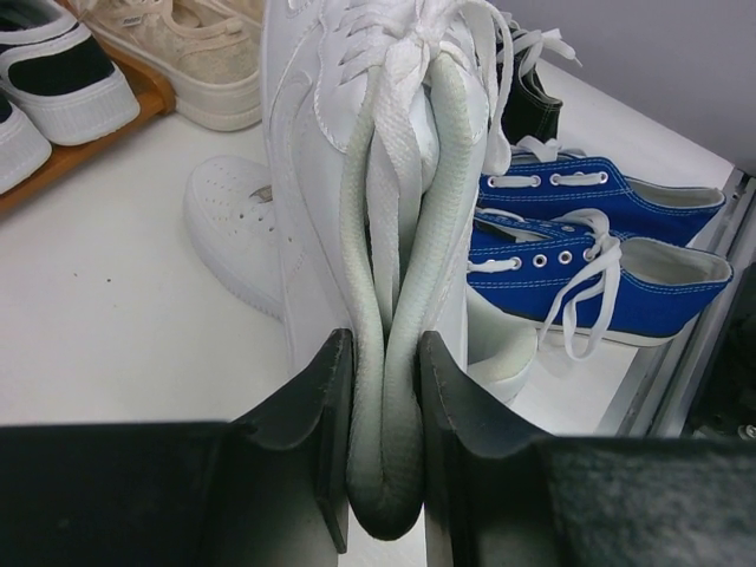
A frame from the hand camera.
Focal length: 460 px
### From the spot where the gripper fingertips meet, where is the white sneaker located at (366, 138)? I want three numbers in inches, along the camera axes x forward, y left, z up.
(-1.0, 0.2, 2.3)

